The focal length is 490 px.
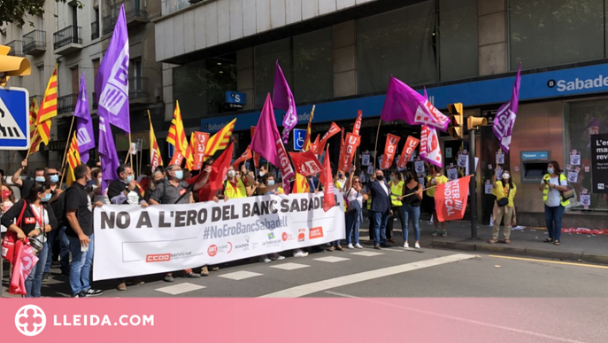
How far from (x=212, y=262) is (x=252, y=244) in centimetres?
95

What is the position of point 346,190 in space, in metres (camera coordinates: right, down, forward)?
(0.98, 0.43, 11.31)

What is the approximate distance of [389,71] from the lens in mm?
16016

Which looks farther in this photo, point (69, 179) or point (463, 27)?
point (463, 27)

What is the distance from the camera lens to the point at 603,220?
39.1 feet

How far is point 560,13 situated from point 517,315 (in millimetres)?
9948

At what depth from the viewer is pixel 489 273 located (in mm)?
8070

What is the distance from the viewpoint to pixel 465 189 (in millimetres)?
10750

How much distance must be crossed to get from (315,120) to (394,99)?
573 cm

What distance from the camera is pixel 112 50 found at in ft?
27.9

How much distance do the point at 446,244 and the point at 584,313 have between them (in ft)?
17.9

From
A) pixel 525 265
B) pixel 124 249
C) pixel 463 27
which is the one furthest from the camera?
pixel 463 27

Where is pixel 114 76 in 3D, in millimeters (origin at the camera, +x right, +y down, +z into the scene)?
(-3235, -1617, 8406)

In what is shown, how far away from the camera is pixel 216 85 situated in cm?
2211

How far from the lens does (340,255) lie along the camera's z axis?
9.98 m

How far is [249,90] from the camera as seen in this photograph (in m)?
20.5

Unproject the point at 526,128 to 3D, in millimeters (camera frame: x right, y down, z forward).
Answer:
(5952, -1138, 13188)

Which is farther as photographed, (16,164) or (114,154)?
(16,164)

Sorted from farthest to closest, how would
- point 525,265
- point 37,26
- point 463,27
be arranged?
point 37,26 → point 463,27 → point 525,265

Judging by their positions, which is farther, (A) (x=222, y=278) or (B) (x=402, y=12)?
(B) (x=402, y=12)

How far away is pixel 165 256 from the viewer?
792 cm

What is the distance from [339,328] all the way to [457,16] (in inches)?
467

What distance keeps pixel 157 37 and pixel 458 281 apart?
18.8 meters
